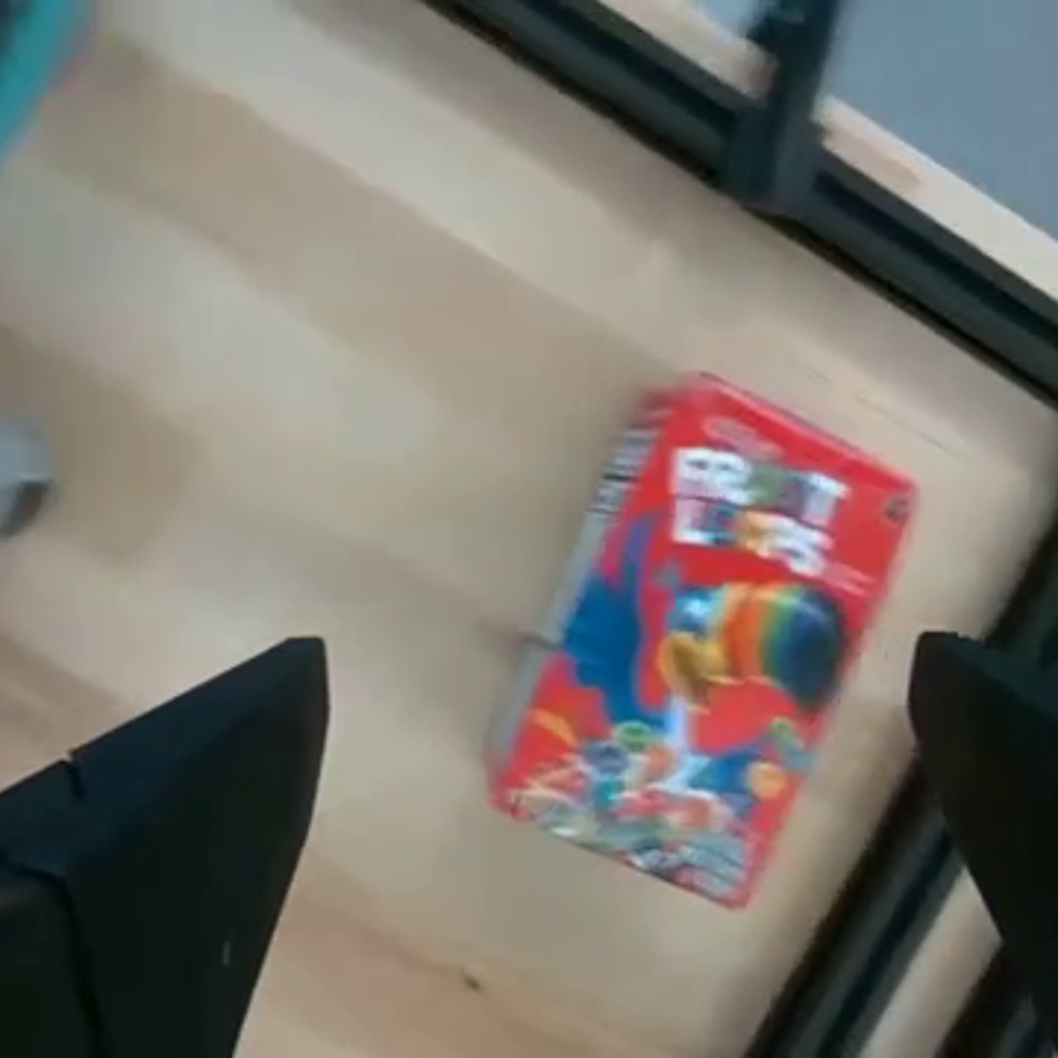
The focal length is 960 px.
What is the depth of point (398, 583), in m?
0.28
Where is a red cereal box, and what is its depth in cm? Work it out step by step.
Pixel: (703, 639)
Opposite edges: (604, 856), (792, 419)
Size in pixels = sqrt((792 - 604)^2 + (856 - 419)^2) = 476 px
Real size ≈ 12.1 cm
Depth = focal length * real size / size in pixels = 960 * 12.1 / 476 = 24.4 cm
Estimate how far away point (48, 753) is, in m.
0.27
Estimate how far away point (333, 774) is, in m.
0.28
